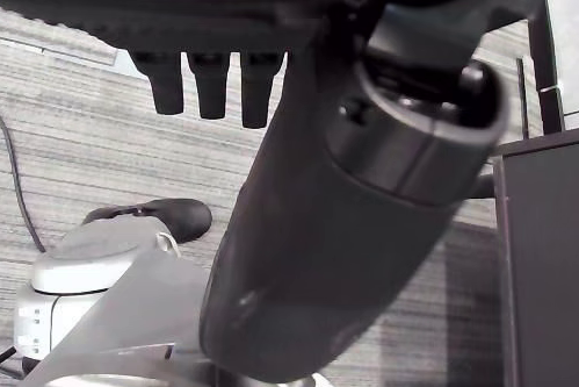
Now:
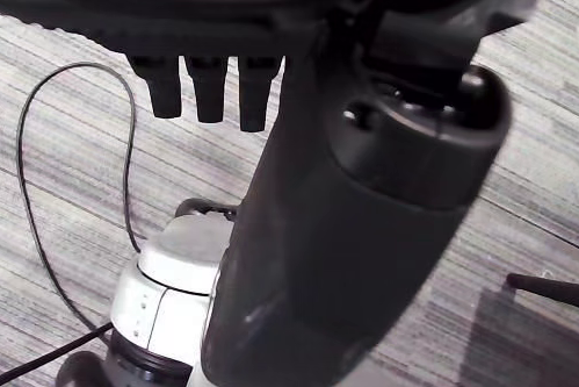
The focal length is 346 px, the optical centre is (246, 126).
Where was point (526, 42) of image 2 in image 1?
out of view
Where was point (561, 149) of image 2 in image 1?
out of view
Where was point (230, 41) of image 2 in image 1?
on the gripper
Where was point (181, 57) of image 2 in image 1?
on the gripper
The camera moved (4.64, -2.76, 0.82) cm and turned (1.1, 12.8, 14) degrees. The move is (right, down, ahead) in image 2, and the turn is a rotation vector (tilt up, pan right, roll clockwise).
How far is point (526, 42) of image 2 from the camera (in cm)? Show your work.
Match in image 1: out of view, so can't triangulate
Depth by eye ≈ 60.4 cm
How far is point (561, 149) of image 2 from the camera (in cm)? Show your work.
Match in image 1: out of view, so can't triangulate
Depth by eye ≈ 55.9 cm
